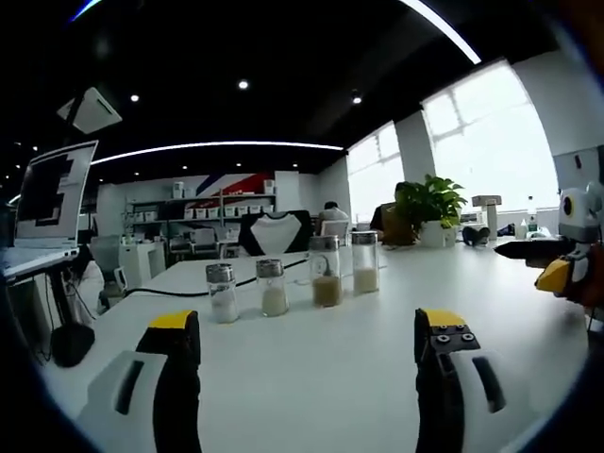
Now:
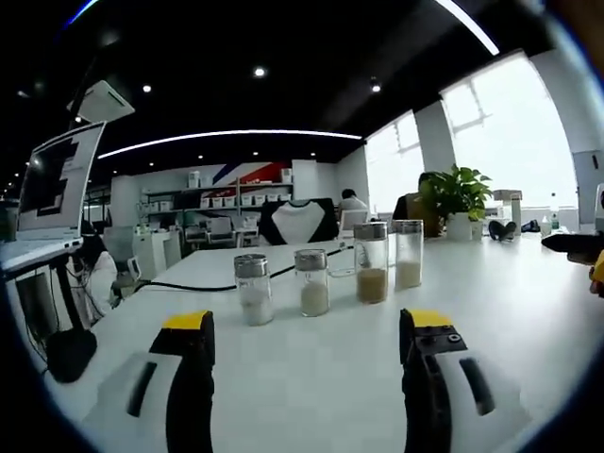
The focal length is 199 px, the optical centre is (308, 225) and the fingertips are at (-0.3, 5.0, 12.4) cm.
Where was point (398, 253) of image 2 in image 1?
[355, 262]
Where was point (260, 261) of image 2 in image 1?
[226, 269]
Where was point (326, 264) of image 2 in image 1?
[282, 272]
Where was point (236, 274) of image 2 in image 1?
[207, 279]
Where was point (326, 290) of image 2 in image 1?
[283, 294]
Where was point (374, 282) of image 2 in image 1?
[329, 288]
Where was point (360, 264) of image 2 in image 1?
[318, 272]
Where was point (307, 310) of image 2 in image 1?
[267, 310]
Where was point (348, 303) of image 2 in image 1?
[306, 306]
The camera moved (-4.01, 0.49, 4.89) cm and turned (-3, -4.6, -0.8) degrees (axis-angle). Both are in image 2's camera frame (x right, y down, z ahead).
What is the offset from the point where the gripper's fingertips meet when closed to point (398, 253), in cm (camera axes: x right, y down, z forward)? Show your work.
Match in image 1: (355, 262)
Lens distortion: too large to triangulate
Estimated depth ≈ 33.3 cm
Right of the camera ≈ 16.4 cm
Down from the camera ≈ 5.1 cm
Offset = (right, down, depth) − fingertips = (16.4, 5.1, 33.3) − (-0.3, 5.0, 12.4) = (16.7, 0.1, 20.9) cm
If I closed now, would that point be between the fingertips? no
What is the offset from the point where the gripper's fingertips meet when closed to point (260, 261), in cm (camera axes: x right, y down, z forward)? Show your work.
Match in image 1: (226, 269)
Lens distortion: too large to triangulate
Estimated depth ≈ 23.3 cm
Right of the camera ≈ -5.8 cm
Down from the camera ≈ 4.4 cm
Offset = (right, down, depth) − fingertips = (-5.8, 4.4, 23.3) − (-0.3, 5.0, 12.4) = (-5.5, -0.6, 10.9) cm
If I closed now, would that point be between the fingertips? no
